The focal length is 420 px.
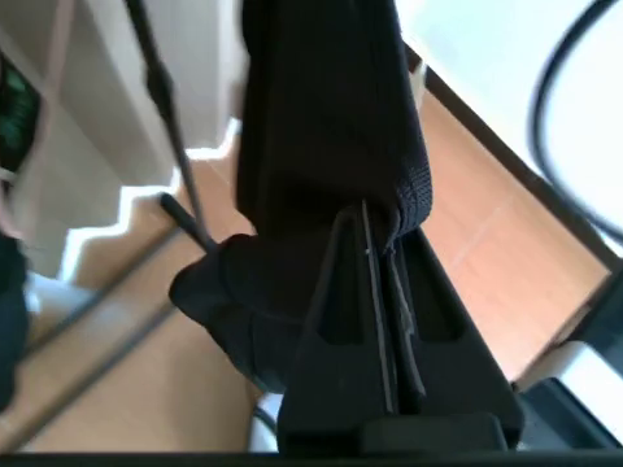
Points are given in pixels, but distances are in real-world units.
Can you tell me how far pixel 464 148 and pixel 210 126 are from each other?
89.8cm

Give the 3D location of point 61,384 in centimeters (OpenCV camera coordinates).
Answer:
(-61.9, 37.6, 110.1)

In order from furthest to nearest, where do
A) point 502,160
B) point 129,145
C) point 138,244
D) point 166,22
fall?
point 502,160 → point 138,244 → point 129,145 → point 166,22

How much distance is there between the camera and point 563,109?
4.001 feet

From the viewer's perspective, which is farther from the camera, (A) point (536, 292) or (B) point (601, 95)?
(A) point (536, 292)

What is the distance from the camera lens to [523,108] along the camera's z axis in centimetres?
132.5

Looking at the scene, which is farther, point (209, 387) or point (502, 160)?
point (502, 160)

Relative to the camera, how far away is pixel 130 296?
46.71 inches

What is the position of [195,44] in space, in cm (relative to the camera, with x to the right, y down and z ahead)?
(-23.3, -38.3, 87.8)

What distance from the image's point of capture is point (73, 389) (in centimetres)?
109.9

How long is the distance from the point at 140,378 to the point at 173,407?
114mm

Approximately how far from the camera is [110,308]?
3.839ft

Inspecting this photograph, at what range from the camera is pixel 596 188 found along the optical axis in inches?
51.34

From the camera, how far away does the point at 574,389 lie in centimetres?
38.3

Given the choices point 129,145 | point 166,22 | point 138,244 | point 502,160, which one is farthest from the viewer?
point 502,160

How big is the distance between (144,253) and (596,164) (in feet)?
4.513

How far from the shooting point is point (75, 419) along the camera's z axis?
3.549ft

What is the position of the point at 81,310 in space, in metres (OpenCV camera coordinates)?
(-0.597, 0.201, 1.151)

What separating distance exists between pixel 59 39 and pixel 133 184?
57.6 centimetres

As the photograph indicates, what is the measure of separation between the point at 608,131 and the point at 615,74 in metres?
0.175

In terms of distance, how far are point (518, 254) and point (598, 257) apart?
32.0 cm

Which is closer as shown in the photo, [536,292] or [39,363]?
[39,363]

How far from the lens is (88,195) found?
106.8 cm
